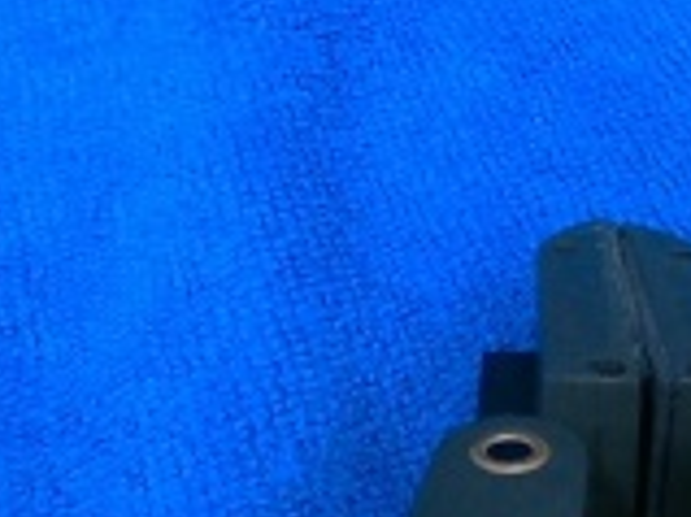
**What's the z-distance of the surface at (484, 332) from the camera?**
0.102m.

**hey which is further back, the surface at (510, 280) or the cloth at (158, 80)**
The more distant is the cloth at (158, 80).

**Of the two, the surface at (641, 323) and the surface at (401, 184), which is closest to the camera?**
I'd say the surface at (641, 323).

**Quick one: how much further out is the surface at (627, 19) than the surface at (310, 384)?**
0.034m, approximately.

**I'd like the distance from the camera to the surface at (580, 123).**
Somewhere near 0.122m.

